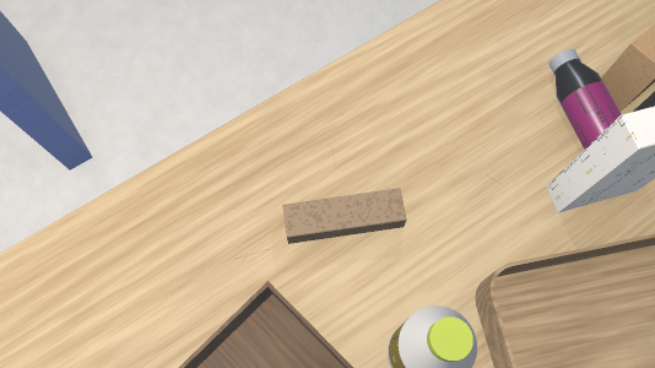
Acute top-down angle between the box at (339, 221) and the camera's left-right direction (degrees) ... 9
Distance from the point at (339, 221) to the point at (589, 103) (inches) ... 11.4
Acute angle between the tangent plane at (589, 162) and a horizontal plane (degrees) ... 90
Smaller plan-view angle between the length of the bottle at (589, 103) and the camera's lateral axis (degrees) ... 73
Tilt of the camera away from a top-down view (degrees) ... 22
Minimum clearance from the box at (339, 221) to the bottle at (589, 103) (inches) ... 8.0
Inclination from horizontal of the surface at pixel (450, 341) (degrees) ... 0
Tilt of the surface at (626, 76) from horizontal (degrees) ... 90
